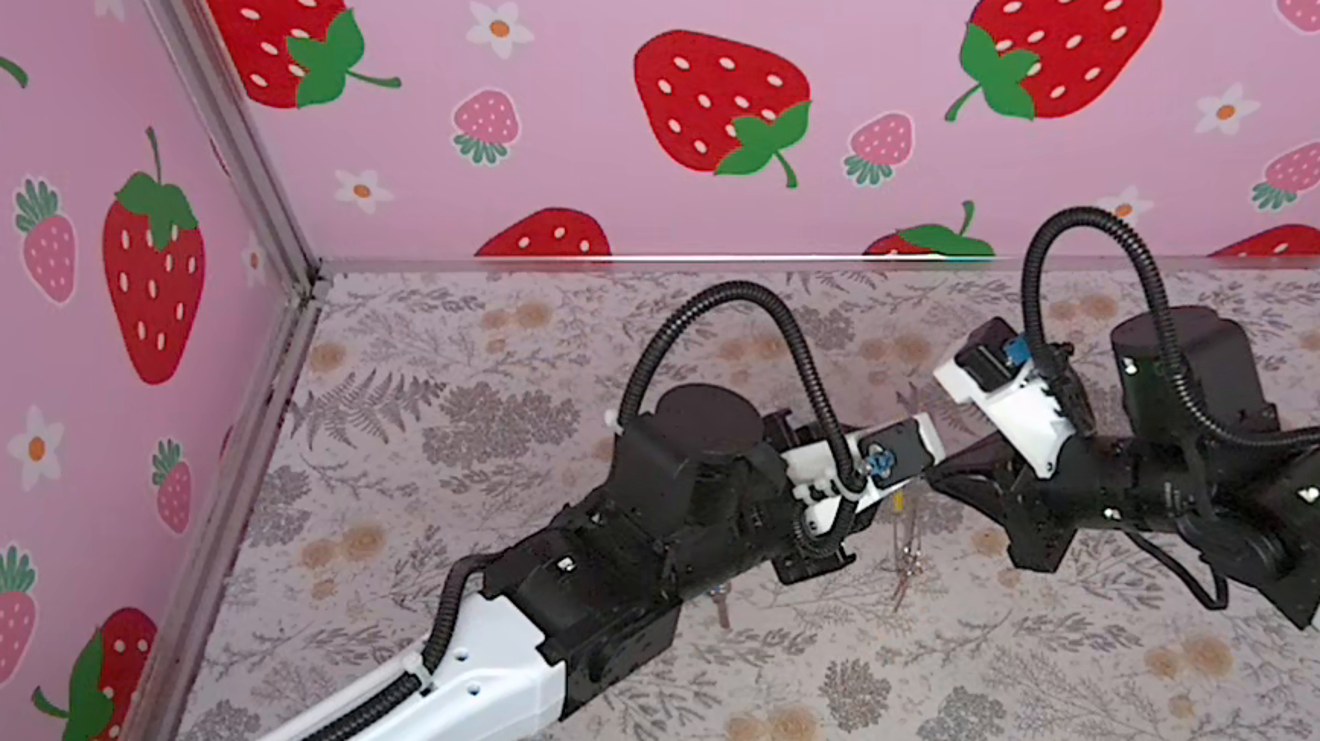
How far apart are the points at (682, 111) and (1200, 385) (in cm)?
69.8
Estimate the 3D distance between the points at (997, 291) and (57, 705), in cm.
94.7
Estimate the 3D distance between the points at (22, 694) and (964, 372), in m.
0.731
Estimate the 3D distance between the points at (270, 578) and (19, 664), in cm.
21.0
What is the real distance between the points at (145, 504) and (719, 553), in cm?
65.6
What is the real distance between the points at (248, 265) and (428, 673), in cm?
83.9
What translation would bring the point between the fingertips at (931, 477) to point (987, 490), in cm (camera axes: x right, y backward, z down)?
3.4, 2.0, 0.7
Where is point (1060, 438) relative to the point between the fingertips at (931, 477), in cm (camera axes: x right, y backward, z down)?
6.6, 8.2, -3.1
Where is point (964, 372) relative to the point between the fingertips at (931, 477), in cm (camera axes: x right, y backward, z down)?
0.6, 9.6, -7.1
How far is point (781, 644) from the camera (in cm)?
95.9
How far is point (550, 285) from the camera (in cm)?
123.1
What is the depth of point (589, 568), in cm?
56.7
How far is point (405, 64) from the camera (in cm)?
108.7
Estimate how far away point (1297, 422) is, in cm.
111.4
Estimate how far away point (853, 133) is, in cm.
115.4
